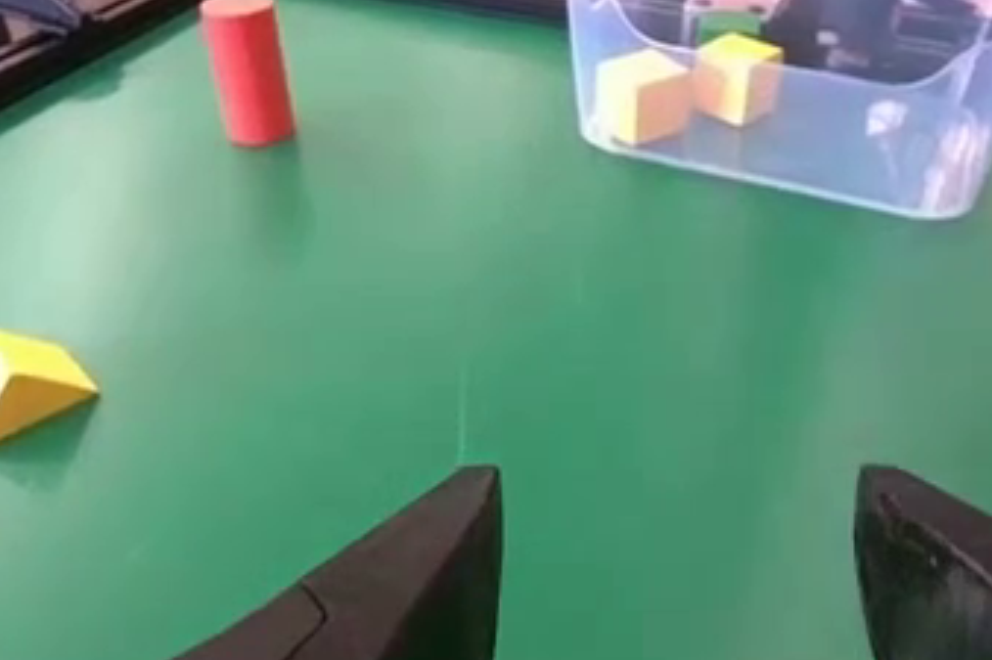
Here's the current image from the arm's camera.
**In the left-right direction, how far is the red cylinder from the fingers? Tell me briefly.**
About 163mm left, I think.

**In the gripper's own coordinates, how far up or down is the red cylinder from its approach axis? Tell me briefly.**
Target offset 52mm up.

**How far must the jaws travel forward to reach the level of the red cylinder? Tell me briefly.**
Roughly 322mm.

**Relative to the gripper, how far over to the left or right is the yellow cube at <735, 71>? Tell me briefly.**
Maybe 42mm right.

